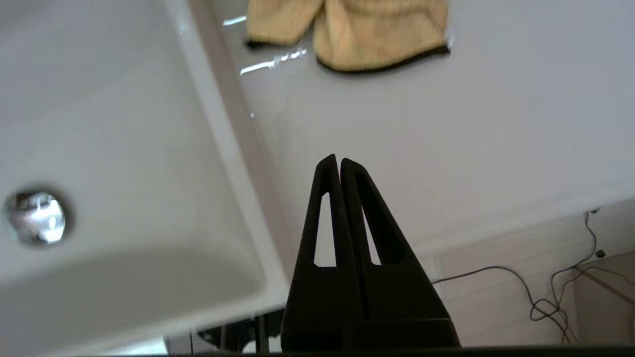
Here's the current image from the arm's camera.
Question: Which one is more in the foreground, the spot at column 426, row 66 or the spot at column 547, row 267?
Answer: the spot at column 426, row 66

Question: Which is further off, the towel seen at column 347, row 29 or the spot at column 509, row 272?
Answer: the spot at column 509, row 272

Question: Identify the one closer to the camera: the spot at column 86, row 235 or the counter seen at column 446, row 124.
Answer: the counter seen at column 446, row 124

Question: How far back from the lens is the spot at column 155, row 224?
Answer: 32.8 centimeters

Question: Depth ordering question: the spot at column 404, row 33 in front of the spot at column 586, row 199 relative to the camera? True or false?
Answer: true

Question: How distant is the counter seen at column 446, row 124 from the towel seen at column 347, row 29?
Answer: 11.9 centimeters

